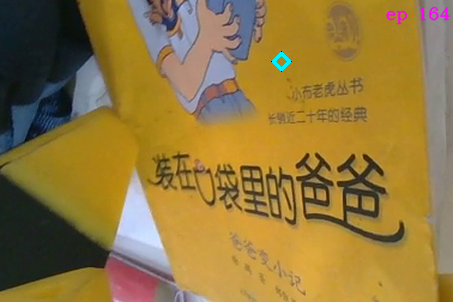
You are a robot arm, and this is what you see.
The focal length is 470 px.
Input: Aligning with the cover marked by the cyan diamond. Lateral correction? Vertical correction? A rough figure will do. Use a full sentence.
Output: Relative to where the gripper currently aims, the cover marked by the cyan diamond lies 0 cm right and 4 cm up.
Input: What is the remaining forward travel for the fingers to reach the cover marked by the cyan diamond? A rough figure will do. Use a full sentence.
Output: Only counting the approach direction, the cover marked by the cyan diamond is forward of the fingertip plane by 3 cm.
